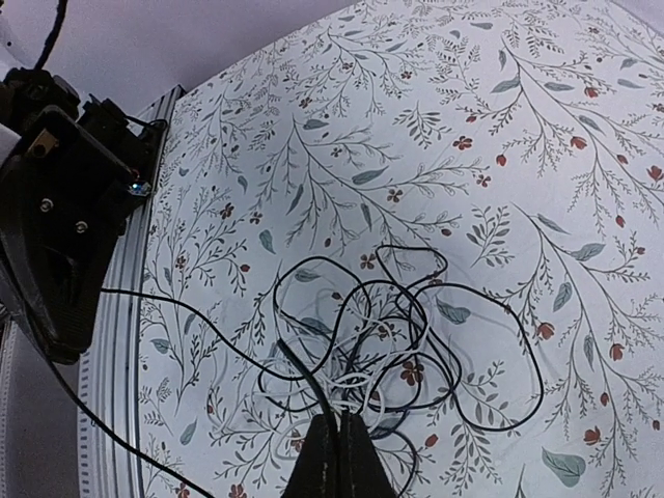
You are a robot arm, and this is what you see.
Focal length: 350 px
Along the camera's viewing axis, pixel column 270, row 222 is 13.3 inches out.
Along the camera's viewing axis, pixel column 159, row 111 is 23.9 inches out.
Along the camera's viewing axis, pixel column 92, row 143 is 5.4 inches out.
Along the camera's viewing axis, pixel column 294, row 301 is 11.2 inches out.
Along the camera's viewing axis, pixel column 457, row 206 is 10.4 inches out.
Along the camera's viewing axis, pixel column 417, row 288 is 9.8 inches out.
